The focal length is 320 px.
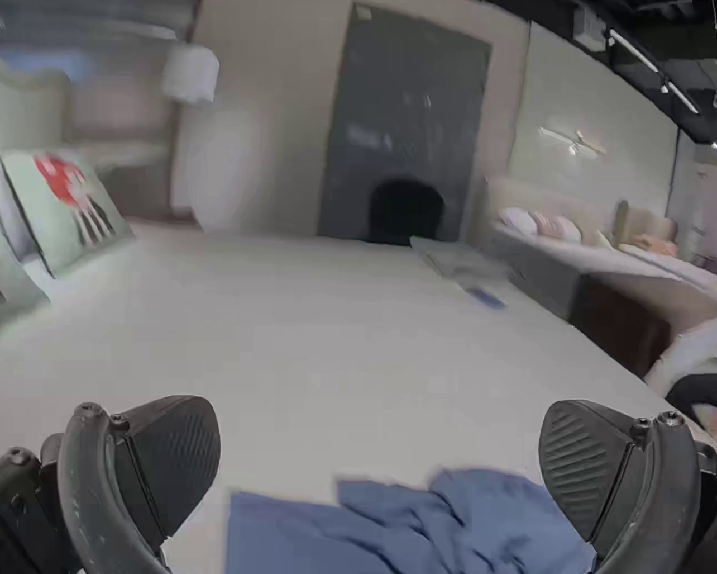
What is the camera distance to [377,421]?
437mm

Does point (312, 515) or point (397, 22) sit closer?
point (312, 515)

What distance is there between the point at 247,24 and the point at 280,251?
2.394 meters

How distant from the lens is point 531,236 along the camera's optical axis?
2.447m

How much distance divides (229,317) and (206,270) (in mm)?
274

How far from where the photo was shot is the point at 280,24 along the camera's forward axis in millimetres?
2043

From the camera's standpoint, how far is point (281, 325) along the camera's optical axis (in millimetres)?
645

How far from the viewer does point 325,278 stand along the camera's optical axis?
91.8 centimetres

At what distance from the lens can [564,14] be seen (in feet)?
7.219

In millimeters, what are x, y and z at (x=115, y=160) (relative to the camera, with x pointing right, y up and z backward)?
(-1526, 721, -1492)

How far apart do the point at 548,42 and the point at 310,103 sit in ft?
8.900

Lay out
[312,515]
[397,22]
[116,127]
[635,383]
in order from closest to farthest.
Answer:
[312,515] < [635,383] < [116,127] < [397,22]

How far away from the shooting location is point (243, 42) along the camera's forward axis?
6.754ft

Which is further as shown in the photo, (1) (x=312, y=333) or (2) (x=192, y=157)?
(2) (x=192, y=157)

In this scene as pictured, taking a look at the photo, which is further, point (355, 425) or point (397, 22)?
point (397, 22)

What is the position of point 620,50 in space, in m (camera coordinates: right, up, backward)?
(3.405, 3.011, -2.339)

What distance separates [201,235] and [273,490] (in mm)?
1035

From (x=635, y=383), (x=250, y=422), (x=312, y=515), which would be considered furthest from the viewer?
(x=635, y=383)

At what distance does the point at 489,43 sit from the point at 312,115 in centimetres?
192.9

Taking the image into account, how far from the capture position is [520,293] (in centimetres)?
104.2

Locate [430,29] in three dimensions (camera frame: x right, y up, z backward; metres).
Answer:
(0.626, 2.356, -2.222)

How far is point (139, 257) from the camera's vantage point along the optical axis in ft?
2.694

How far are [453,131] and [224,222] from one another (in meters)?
2.291
